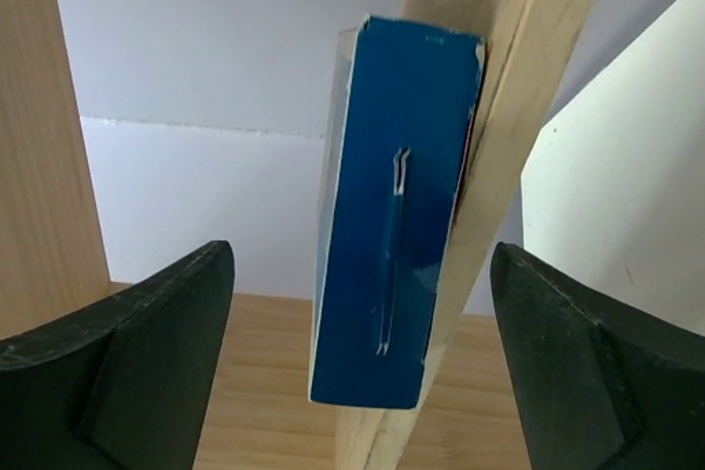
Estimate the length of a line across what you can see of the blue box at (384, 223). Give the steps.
Actual size: about 11.0 cm
Edges: (356, 406), (416, 23)
Size in pixels = sqrt((416 - 356)^2 + (406 - 23)^2) = 388 px
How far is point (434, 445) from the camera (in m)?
0.398
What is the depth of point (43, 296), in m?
0.338
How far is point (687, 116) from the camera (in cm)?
36.9
